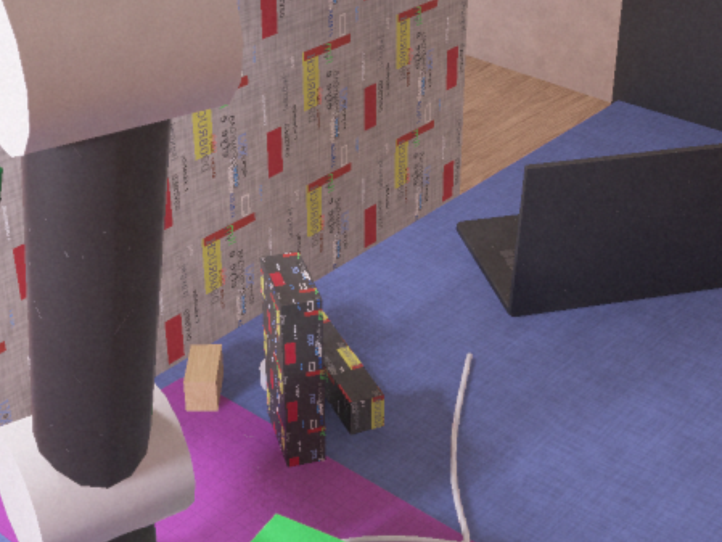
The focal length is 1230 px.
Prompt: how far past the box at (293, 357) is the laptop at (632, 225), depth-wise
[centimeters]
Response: 25 centimeters

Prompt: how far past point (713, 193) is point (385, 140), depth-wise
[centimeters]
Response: 69 centimeters

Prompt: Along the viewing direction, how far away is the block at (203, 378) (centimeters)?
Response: 128 centimeters

